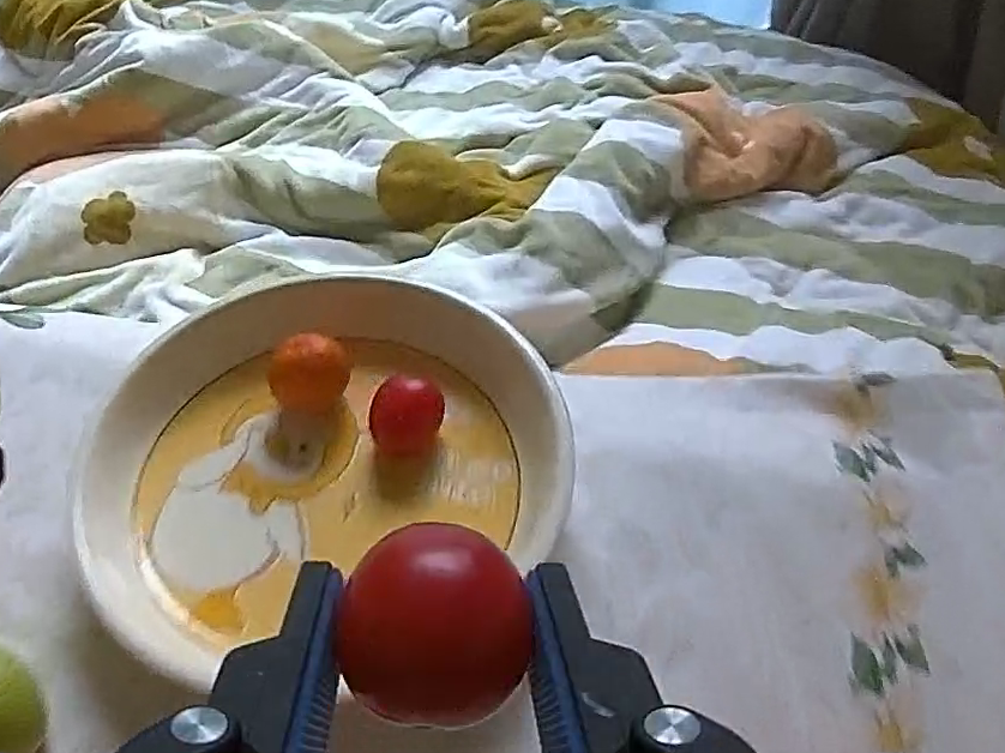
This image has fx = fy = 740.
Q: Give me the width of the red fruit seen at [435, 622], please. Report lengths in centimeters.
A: 2.8 cm.
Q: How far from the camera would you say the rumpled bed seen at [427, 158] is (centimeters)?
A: 70.1 cm.
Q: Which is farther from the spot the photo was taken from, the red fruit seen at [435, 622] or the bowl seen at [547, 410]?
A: The bowl.
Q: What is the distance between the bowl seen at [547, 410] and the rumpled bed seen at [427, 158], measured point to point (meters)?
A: 0.486 m.
